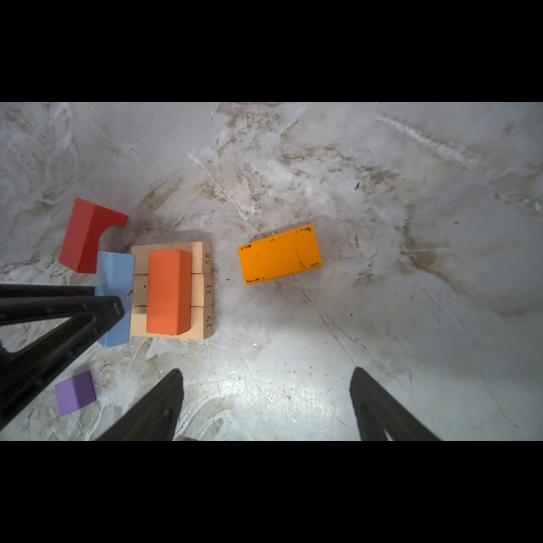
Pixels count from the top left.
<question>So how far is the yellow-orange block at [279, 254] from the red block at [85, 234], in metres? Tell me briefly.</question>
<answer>0.175m</answer>
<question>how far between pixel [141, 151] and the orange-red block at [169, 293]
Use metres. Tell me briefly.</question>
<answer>About 0.150m apart.</answer>
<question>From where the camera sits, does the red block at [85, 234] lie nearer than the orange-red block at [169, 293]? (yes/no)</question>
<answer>no</answer>
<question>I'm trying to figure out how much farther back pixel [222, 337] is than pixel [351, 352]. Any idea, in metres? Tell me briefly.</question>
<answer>The gap is 0.027m.</answer>
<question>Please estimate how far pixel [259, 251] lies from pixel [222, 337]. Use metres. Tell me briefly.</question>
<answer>roughly 0.077m</answer>
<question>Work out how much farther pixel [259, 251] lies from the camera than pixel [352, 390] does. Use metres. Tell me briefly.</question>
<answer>About 0.048m.</answer>
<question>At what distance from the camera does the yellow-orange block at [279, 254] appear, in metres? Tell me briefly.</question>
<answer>It's roughly 0.137m from the lens.</answer>
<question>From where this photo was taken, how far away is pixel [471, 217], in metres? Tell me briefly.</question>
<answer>The camera is 0.120m from pixel [471, 217].</answer>
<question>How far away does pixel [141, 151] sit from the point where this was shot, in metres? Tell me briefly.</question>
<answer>Somewhere near 0.195m.</answer>
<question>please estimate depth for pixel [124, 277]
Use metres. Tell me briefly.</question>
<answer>Around 0.134m.</answer>
